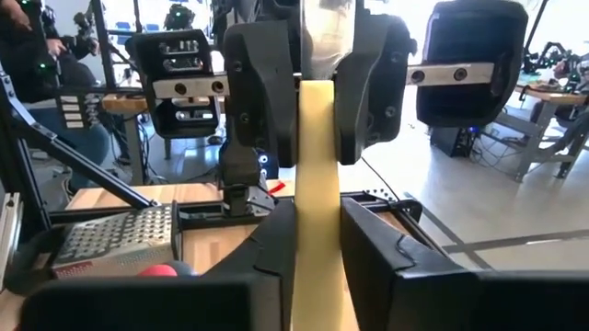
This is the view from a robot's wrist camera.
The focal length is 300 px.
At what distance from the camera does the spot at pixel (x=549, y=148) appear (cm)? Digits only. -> 301.5
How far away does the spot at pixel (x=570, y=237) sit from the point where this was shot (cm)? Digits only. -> 213.2
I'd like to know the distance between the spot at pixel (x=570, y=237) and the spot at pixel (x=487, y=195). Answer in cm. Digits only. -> 63.2
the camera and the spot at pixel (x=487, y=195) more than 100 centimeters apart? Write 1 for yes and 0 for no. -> 1
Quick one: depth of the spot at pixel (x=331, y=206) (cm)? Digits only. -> 9.7
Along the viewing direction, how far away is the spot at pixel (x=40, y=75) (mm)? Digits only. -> 1417
